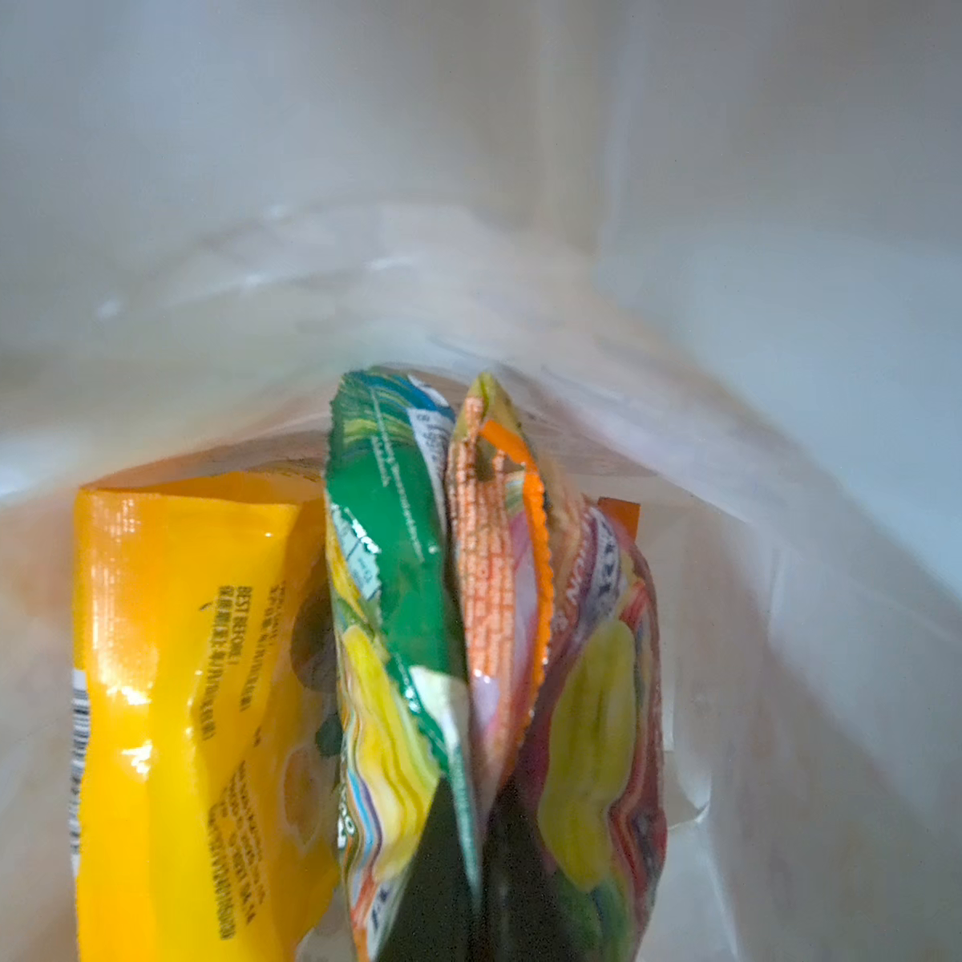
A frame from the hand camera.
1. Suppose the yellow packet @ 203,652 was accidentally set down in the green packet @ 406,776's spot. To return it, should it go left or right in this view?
left
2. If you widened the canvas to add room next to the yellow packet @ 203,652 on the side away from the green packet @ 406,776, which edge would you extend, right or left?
left
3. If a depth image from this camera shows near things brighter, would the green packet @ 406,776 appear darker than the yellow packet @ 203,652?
no
